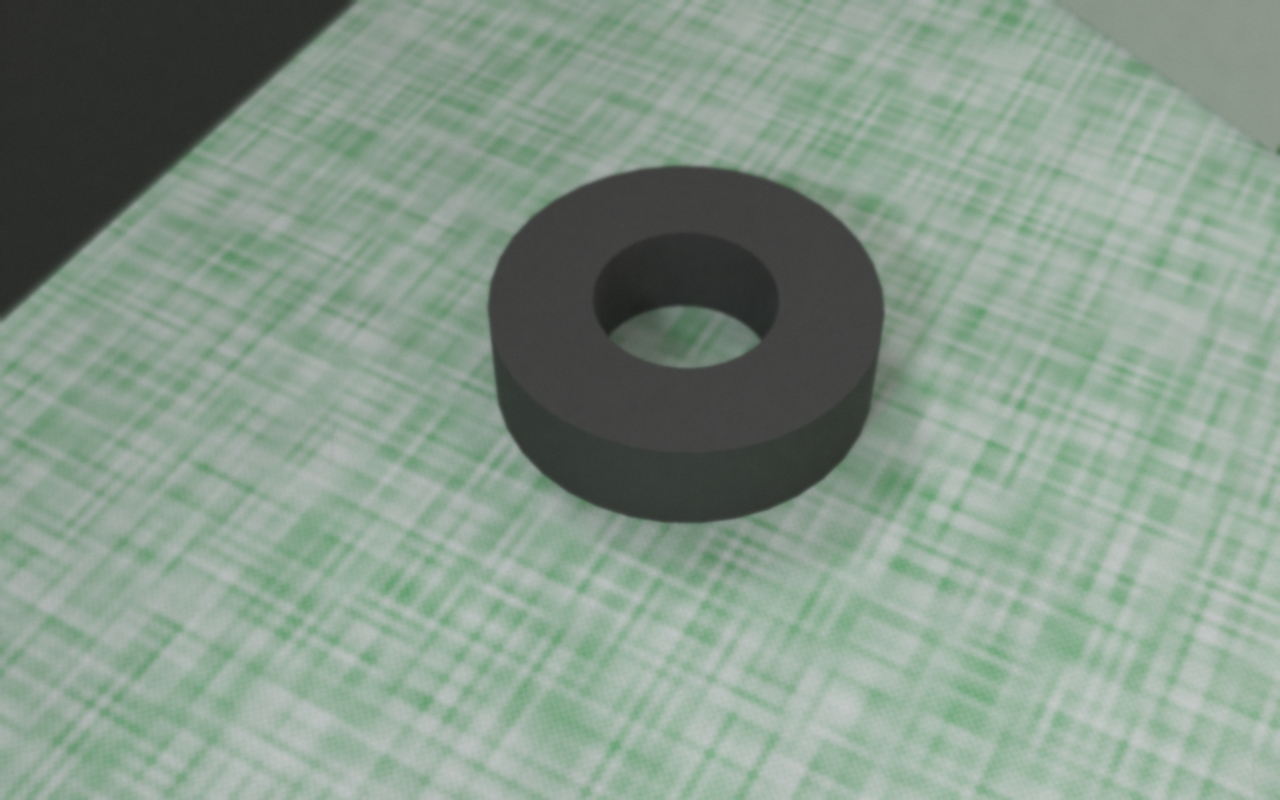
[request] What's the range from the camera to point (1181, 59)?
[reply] About 34.5 centimetres.
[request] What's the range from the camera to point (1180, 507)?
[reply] About 27.8 centimetres.
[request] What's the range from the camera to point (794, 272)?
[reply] About 28.7 centimetres.
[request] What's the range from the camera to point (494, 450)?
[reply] About 28.6 centimetres.
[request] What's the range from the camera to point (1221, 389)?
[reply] About 29.5 centimetres.
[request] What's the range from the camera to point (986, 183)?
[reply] About 33.0 centimetres.
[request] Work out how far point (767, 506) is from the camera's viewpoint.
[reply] About 27.7 centimetres.
